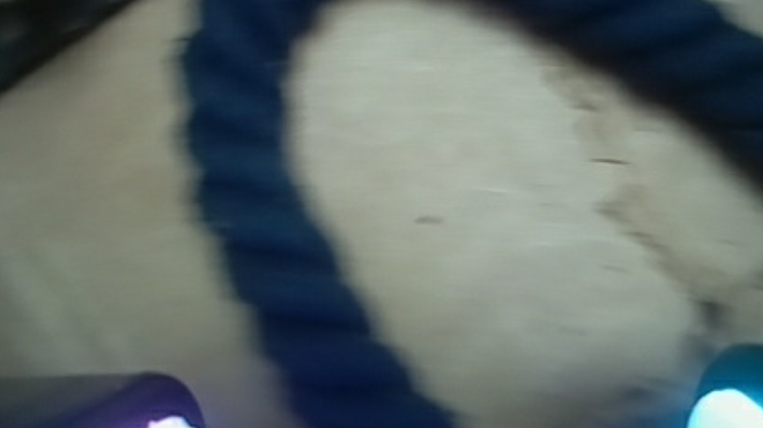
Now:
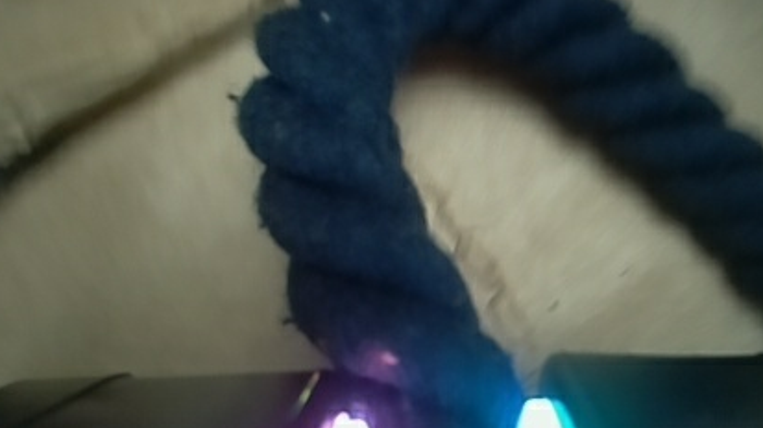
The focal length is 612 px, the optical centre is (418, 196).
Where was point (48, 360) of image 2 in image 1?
[155, 163]
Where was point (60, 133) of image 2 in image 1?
out of view
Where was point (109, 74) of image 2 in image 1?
out of view
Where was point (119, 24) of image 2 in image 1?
out of view
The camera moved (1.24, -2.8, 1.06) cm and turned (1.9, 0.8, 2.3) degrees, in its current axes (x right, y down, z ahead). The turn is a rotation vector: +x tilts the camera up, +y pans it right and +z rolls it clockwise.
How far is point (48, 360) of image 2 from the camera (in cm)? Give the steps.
Same point in image 1: (155, 163)
Lens distortion: too large to triangulate
Estimated depth ≈ 9.9 cm
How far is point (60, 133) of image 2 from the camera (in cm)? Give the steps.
Same point in image 1: out of view, so can't triangulate
Estimated depth ≈ 9.9 cm
